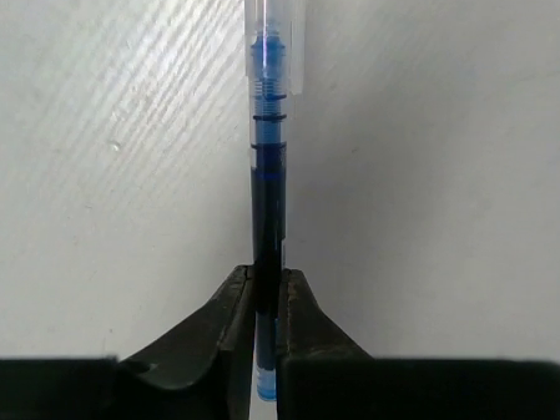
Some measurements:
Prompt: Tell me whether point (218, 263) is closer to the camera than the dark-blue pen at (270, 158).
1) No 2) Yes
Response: 1

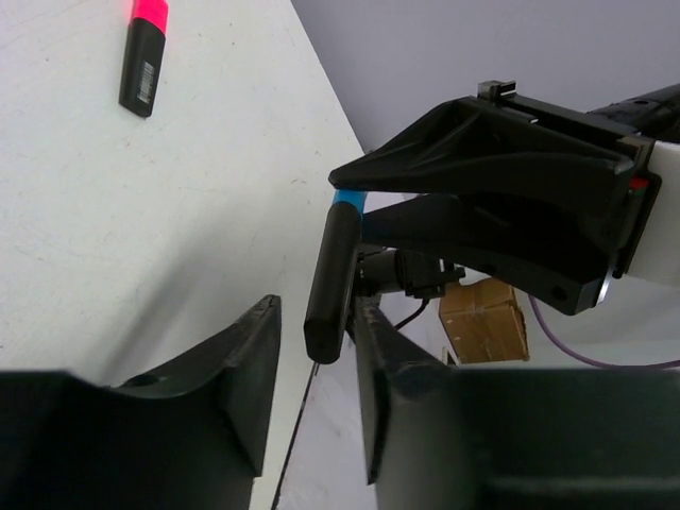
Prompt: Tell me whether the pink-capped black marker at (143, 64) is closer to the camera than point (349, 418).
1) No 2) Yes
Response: 2

